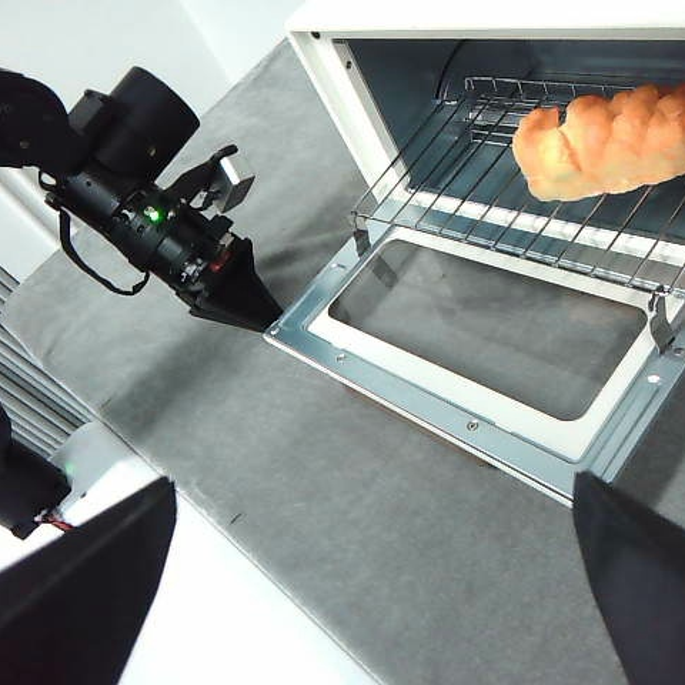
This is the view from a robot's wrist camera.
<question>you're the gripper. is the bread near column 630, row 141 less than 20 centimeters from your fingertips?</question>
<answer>no</answer>
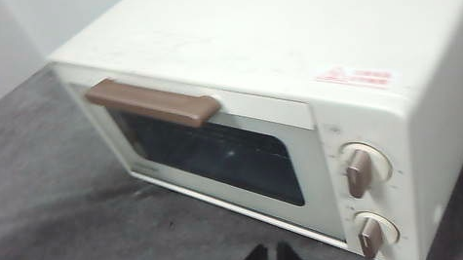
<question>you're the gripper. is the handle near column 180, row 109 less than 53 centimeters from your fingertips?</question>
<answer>yes</answer>
